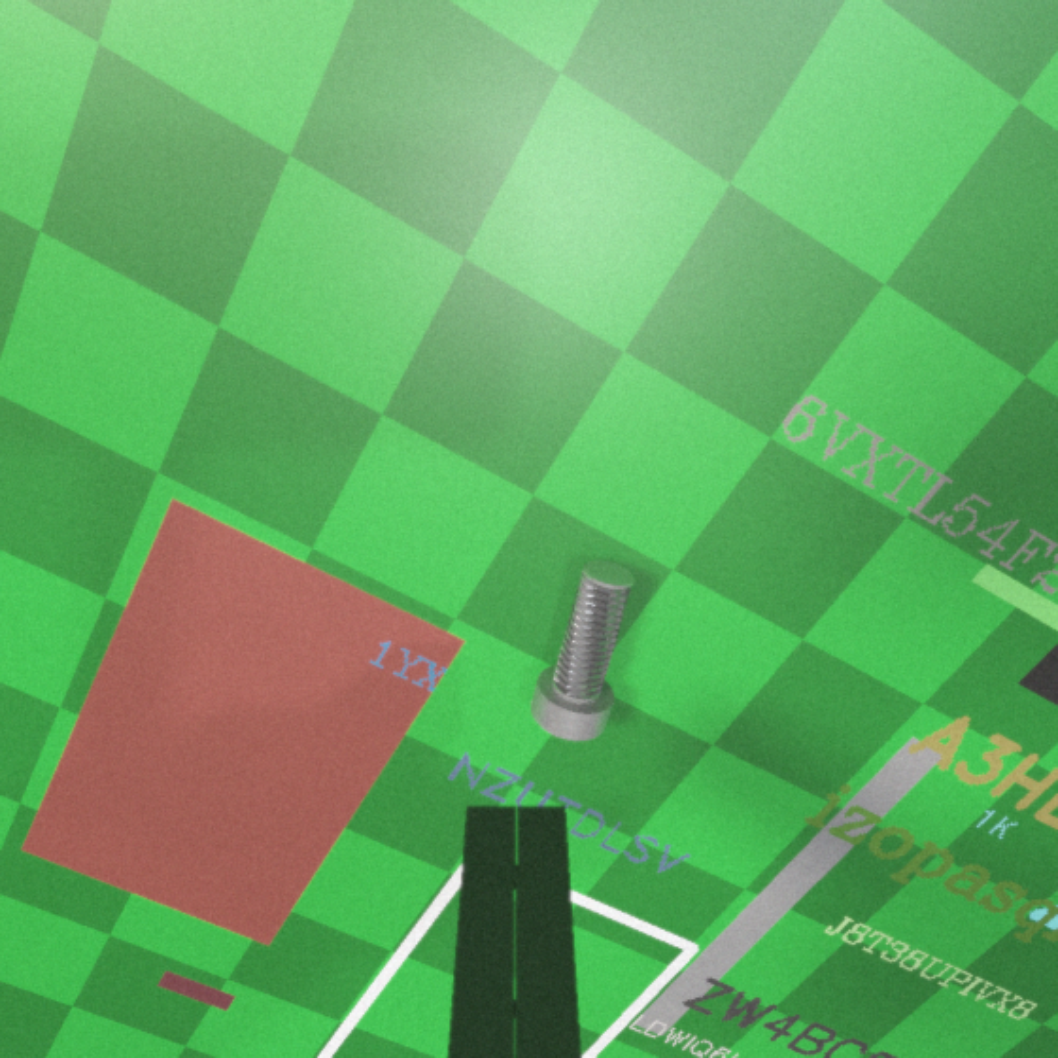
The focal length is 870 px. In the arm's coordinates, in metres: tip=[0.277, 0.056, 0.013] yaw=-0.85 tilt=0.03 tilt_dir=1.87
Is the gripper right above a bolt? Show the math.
Bolt: at (584, 656)
Where the gripper would land: (525, 617)
Gap right in the picture: about 0.009 m
Gap up in the picture: about -0.001 m
Picture right, in the arm's axes = (cos(yaw), sin(yaw)) = (cos(-0.85), sin(-0.85)) = (0.660, -0.751)
Picture up, in the arm's axes = (-sin(yaw), cos(yaw)) = (0.751, 0.660)
Move = gap right * picture right + gap up * picture up = 0.009 * (0.660, -0.751) + (-0.001) * (0.751, 0.660) = (0.005, -0.007) m
Target = tip + move = (0.277, 0.056) + (0.005, -0.007) = (0.282, 0.049) m
Distance to move = sqrt(0.005^2 + (-0.007)^2) = 0.009 m
Lined up (within 0.02 m)? 0.009 < 0.02, so yes
